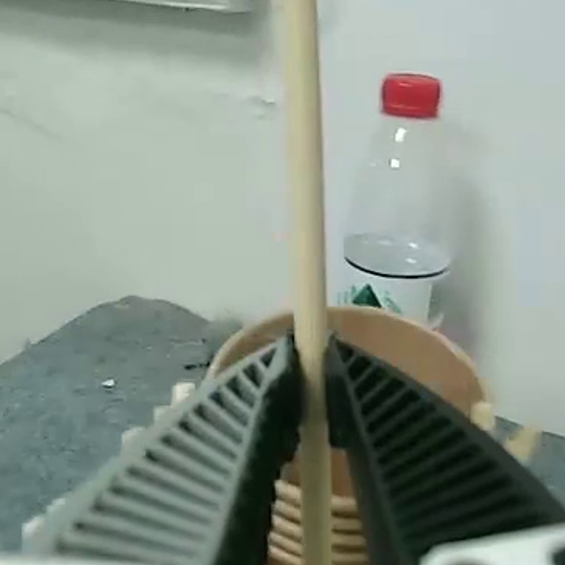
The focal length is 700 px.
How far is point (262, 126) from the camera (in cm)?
45.4
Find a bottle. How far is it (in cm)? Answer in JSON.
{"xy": [397, 256], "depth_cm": 37.2}
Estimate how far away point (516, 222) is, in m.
0.414
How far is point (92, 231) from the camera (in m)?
0.532
